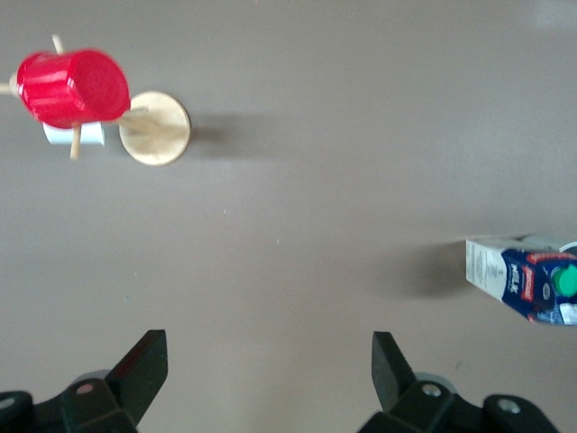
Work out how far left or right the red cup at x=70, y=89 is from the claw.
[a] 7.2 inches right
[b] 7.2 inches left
b
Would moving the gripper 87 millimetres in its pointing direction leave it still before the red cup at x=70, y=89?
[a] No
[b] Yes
b
